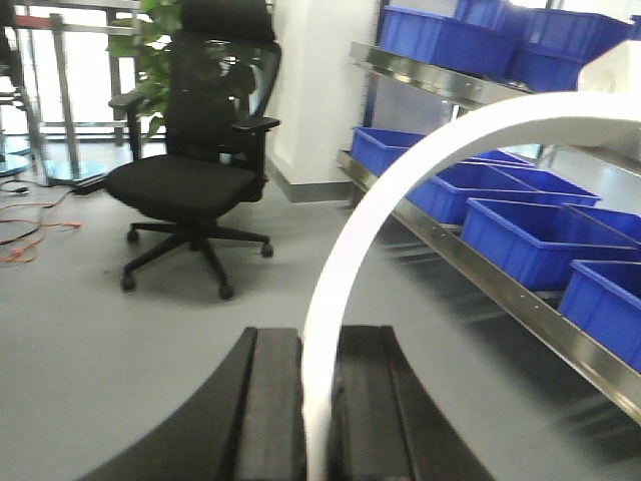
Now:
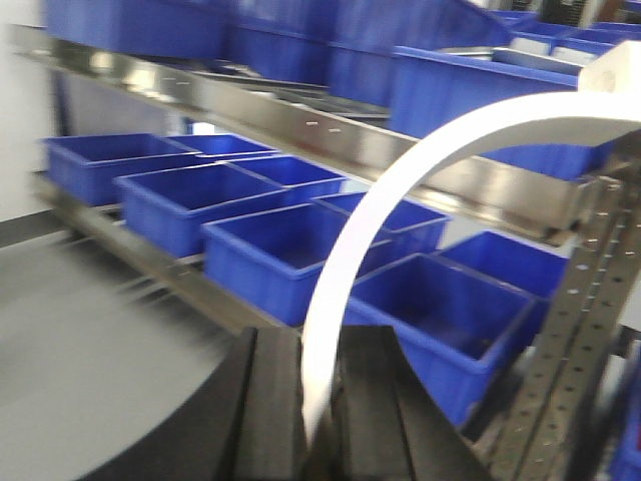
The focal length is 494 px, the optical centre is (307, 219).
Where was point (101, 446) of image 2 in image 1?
[170, 403]
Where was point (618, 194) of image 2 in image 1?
out of view
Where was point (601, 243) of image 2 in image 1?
out of view
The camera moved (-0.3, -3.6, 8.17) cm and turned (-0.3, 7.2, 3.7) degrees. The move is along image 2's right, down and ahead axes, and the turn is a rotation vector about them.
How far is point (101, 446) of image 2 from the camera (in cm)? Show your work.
In image 1: (170, 403)
Lens distortion: small
With the camera's turn undone = (170, 403) rotated by (0.3, -7.2, -3.7) degrees = (114, 419)
Parallax in y = 419 − 446 = -27 px
Pixels from centre = 419 − 219 = 200 px
Depth = (focal length × move down − pixels from centre × move ahead) / parallax = (494 × (-3.6) − 200 × 8.17) / (-27) = (-1778.4 − 1634) / (-27) = -3412.4 / (-27) = 126.4 cm
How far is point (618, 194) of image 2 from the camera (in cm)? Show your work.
In image 1: out of view, so can't triangulate
Depth by eye ≈ 84.0 cm
